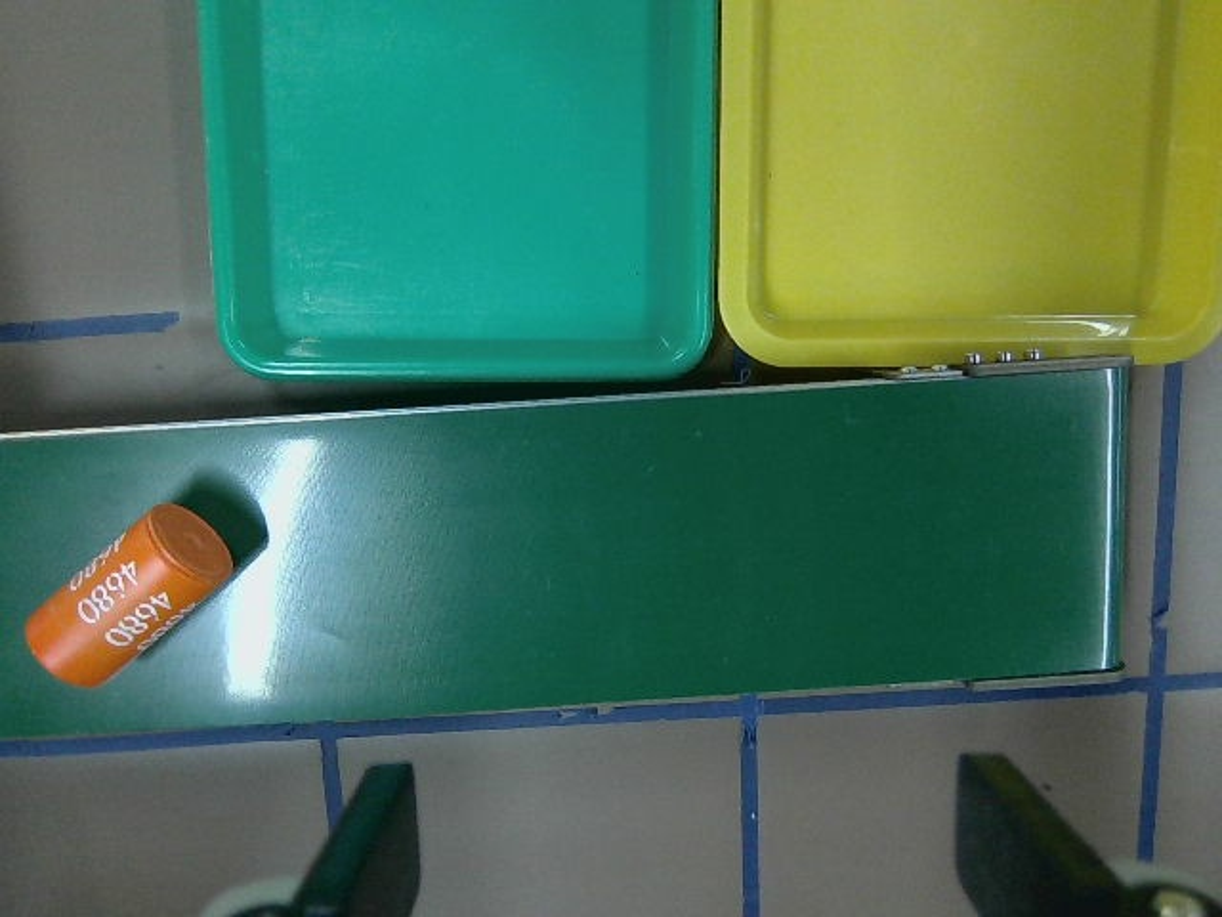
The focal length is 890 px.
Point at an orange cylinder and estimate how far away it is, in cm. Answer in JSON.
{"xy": [167, 562], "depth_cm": 40.0}
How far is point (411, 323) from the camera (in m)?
0.472
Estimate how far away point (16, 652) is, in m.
0.435
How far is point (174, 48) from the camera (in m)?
0.452
